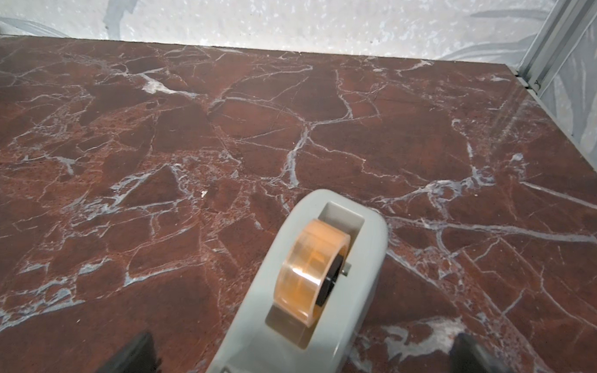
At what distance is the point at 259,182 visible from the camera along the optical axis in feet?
0.79

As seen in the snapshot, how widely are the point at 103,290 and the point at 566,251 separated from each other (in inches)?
12.36

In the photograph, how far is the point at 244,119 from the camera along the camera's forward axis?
0.959 ft

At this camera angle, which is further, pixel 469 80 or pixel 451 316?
pixel 469 80

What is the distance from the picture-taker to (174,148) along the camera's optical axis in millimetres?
262

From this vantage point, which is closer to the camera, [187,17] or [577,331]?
[577,331]

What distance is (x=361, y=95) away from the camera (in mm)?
328

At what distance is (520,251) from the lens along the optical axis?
0.684ft

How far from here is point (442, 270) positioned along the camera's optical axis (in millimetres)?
197

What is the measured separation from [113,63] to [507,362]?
451 millimetres

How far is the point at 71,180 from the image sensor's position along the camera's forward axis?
234 mm

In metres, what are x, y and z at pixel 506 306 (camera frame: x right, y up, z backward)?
(0.130, -0.069, -0.184)

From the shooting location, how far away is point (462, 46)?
1.340 ft

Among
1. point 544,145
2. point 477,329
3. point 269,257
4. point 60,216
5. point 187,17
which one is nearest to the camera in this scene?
point 269,257

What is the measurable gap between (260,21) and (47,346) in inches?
15.31

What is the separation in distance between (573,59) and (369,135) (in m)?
0.32

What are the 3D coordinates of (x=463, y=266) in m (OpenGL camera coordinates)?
(0.112, -0.050, -0.199)

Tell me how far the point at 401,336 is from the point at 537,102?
0.34 m

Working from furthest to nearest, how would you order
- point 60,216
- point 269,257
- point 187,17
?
point 187,17 → point 60,216 → point 269,257

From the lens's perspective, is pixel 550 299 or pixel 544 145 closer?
pixel 550 299

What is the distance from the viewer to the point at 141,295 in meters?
0.18

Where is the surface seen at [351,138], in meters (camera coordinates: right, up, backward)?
(0.051, 0.043, -0.279)

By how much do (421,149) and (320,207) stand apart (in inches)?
6.15
